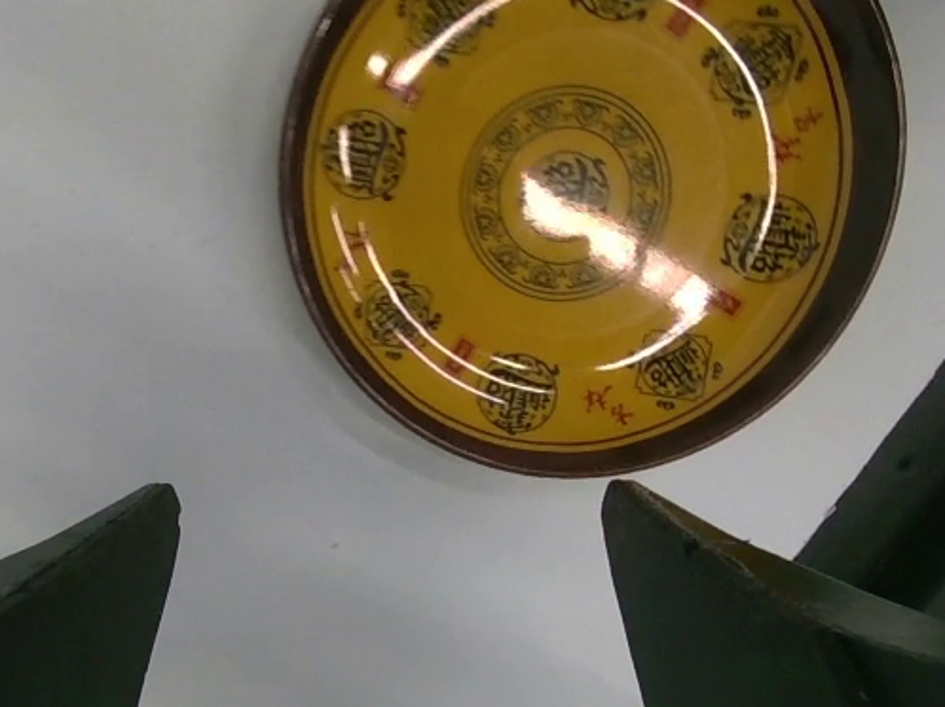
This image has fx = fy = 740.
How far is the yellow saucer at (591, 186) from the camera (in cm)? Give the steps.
Actual span ≈ 14.9 cm
Opposite edges: (283, 215), (892, 215)
Span in pixels = 892 − 283 = 609 px
Distance = focal length × actual span / span in pixels = 740 × 14.9 / 609 = 18.1 cm
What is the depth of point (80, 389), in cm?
21.3
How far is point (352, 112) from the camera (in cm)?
18.3
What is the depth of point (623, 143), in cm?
18.2
